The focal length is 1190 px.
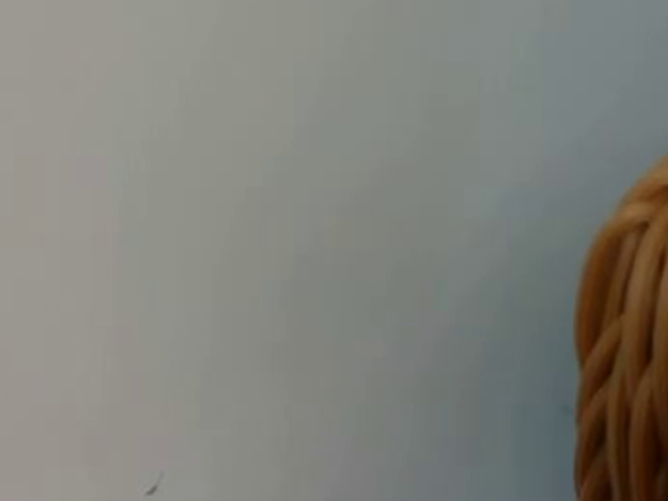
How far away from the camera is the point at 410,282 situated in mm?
313

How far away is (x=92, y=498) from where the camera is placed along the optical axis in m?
0.26

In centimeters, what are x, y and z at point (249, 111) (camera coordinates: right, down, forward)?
(-1.9, -3.1, 26.8)

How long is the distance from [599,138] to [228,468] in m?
0.15

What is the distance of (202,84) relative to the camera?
0.850 ft

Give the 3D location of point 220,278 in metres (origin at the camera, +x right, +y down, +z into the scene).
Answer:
(-0.025, 0.006, 0.271)

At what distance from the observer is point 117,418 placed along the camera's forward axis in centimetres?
26.0

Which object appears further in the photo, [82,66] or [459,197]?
[459,197]

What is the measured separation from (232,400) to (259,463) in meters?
0.02

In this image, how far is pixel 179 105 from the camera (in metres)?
0.26

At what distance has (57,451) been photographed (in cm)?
25.2

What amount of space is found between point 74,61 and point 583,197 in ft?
0.58

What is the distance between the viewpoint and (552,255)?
1.159 feet

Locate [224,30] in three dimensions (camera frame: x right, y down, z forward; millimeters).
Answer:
(-23, -47, 260)

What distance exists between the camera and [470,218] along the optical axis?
325 mm

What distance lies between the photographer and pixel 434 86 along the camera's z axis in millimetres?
306

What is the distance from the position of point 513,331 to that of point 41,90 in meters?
0.17

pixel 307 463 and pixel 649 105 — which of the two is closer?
pixel 307 463

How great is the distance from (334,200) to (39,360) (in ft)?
0.27

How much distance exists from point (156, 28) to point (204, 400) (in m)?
0.08

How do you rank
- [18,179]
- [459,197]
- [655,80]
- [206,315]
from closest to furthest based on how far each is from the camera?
1. [18,179]
2. [206,315]
3. [459,197]
4. [655,80]

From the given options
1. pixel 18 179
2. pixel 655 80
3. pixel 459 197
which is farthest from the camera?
pixel 655 80
